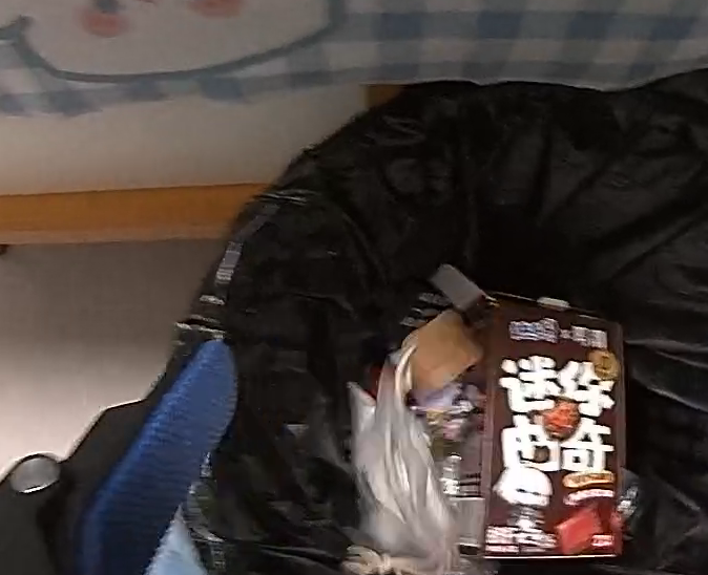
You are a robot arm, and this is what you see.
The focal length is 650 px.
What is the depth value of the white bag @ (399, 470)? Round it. 36 centimeters.
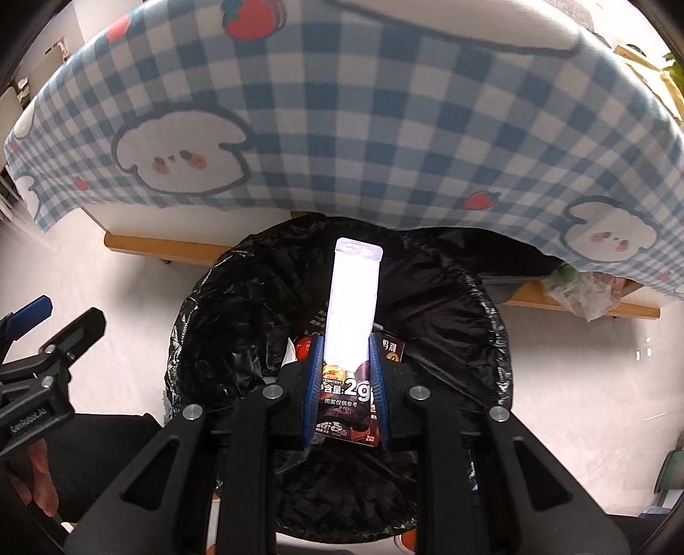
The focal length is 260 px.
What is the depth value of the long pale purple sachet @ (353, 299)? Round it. 14 centimeters.
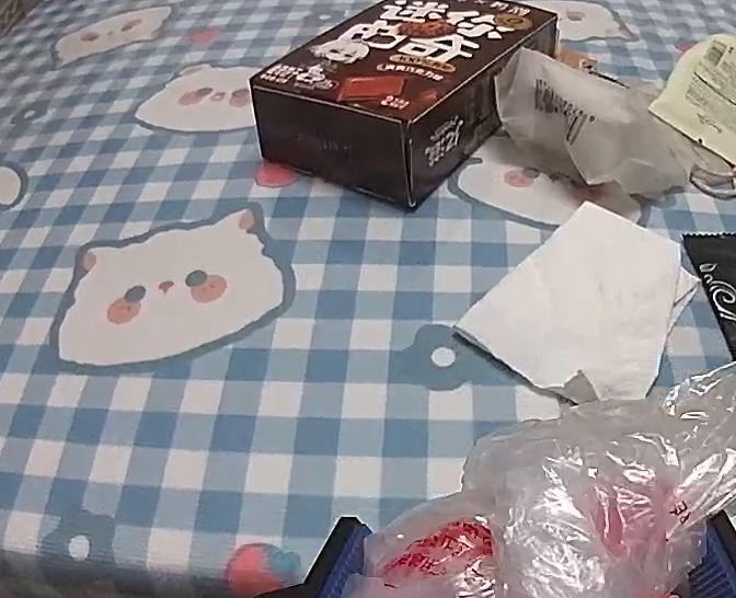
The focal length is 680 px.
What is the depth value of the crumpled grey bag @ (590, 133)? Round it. 28 centimeters.
